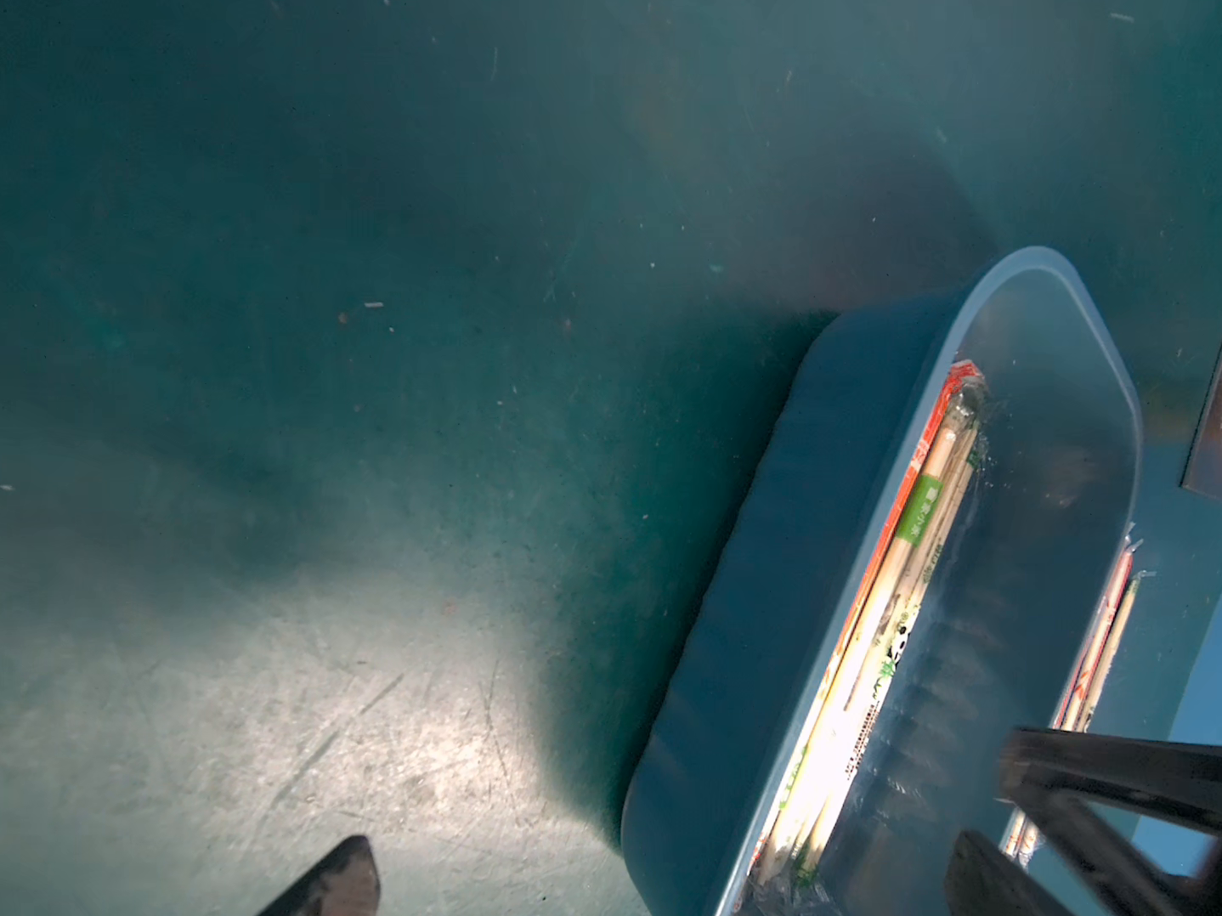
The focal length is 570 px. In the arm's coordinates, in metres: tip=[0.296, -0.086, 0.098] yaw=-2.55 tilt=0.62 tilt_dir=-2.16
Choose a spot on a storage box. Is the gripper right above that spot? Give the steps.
Storage box: at (741, 638)
Spot straight below the gripper: (502, 619)
Gap right in the image ≈ 0.060 m
Gap up in the image ≈ -0.009 m
Image right, in the arm's axes = (cos(yaw), sin(yaw)) = (cos(-2.55), sin(-2.55)) = (-0.830, -0.558)
Image up, in the arm's axes = (-sin(yaw), cos(yaw)) = (0.558, -0.830)
Move = gap right × image right + gap up × image up = 0.060 × (-0.830, -0.558) + (-0.009) × (0.558, -0.830) = (-0.055, -0.026) m
Target = tip + move = (0.296, -0.086) + (-0.055, -0.026) = (0.241, -0.112) m
Length of the move = √((-0.055)² + (-0.026)²) = 0.061 m
Lined up (within 0.02 m)? 0.061 ≥ 0.02, so no
